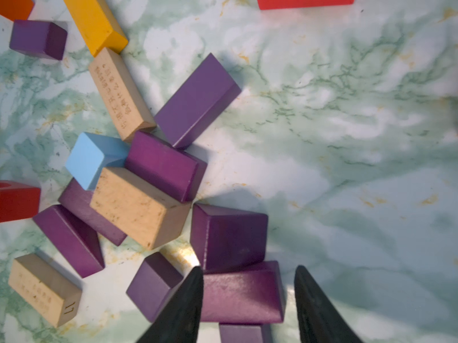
To get to the purple brick at [208, 91], does the purple bar at [167, 167] need to travel up or down in the frame?
Answer:
up
So the gripper opens to 0.01 m. Is the purple brick at [208, 91] too wide for it? (Y/N)
Answer:
Y
